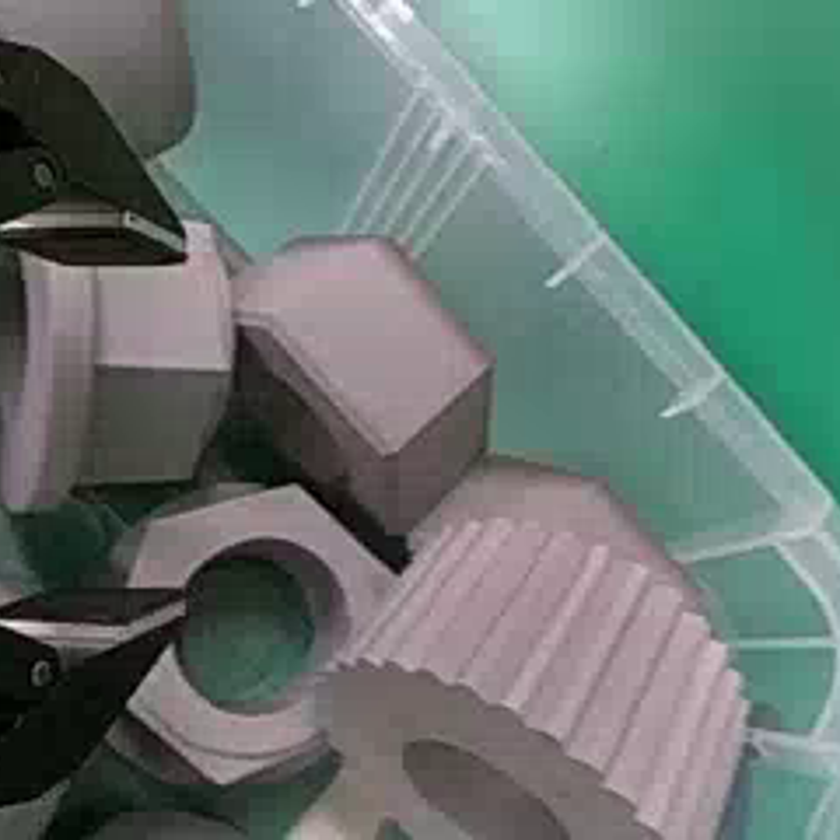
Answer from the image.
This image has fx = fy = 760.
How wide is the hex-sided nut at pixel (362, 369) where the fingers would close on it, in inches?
Roughly 4 inches.
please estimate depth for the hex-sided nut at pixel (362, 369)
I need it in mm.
Roughly 211 millimetres.
